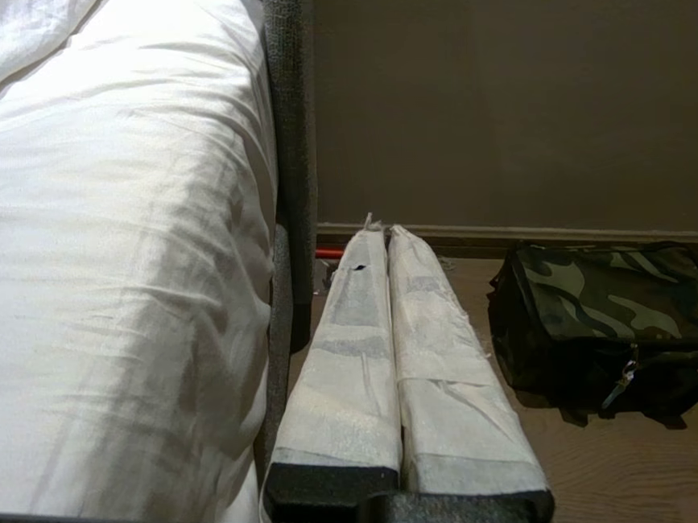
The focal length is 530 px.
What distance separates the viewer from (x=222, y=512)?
365 mm

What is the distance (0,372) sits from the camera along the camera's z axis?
0.21 metres

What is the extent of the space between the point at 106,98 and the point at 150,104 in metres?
0.03

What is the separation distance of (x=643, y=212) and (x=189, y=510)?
1028 mm

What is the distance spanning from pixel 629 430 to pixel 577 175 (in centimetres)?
45.2

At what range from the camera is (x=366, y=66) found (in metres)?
0.84

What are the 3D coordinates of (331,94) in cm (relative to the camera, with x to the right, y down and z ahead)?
(-3.1, -27.8, 87.0)

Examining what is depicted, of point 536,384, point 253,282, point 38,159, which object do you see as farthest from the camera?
point 536,384

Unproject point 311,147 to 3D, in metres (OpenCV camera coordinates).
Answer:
(-0.048, -0.144, 0.658)

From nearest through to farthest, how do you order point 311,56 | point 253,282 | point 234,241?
point 234,241
point 253,282
point 311,56

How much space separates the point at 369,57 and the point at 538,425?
0.64 m

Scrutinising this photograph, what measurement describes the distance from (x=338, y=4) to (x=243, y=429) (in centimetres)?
63.9

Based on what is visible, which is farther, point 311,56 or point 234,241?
point 311,56

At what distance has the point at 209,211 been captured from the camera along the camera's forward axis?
338 mm

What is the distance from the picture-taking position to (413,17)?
785mm

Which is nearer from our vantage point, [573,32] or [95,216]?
[95,216]

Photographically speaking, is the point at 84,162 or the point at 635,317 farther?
the point at 635,317

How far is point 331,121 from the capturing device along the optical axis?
904 mm

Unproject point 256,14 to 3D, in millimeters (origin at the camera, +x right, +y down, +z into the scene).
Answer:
(-103, -272, 573)

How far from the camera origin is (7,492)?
0.18 m

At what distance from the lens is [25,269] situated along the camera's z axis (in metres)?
0.25

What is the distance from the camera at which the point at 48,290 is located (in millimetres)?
241

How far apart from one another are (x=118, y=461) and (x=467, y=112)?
815 millimetres
